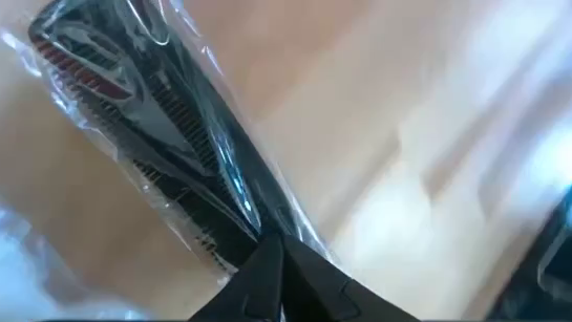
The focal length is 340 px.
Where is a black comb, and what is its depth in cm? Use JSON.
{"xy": [126, 69], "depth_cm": 7.6}
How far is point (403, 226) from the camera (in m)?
0.134
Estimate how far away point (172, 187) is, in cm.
8.7
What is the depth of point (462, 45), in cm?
12.7
